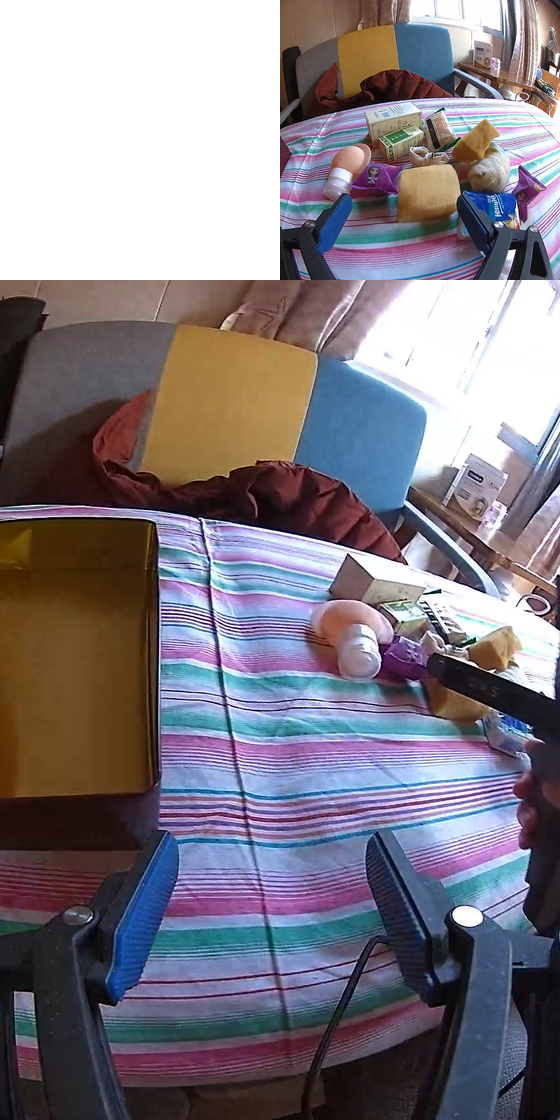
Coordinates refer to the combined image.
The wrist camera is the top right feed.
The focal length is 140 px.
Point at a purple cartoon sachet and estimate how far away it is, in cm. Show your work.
Pixel: (377, 177)
Edges: (376, 188), (379, 162)
Size in the image = sqrt((379 - 376)**2 + (188 - 162)**2) = 26 px
Real size ~ 3.3 cm
Distance = focal length * real size / size in the image = 140 * 3.3 / 26 = 17.8 cm
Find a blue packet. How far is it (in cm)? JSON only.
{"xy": [500, 208], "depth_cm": 12.2}
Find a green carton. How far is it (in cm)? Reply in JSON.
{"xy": [401, 142], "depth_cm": 21.2}
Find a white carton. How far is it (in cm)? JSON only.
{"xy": [393, 121], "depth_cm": 22.9}
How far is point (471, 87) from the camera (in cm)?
120.3
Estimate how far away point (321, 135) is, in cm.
29.9
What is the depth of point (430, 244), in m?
0.127
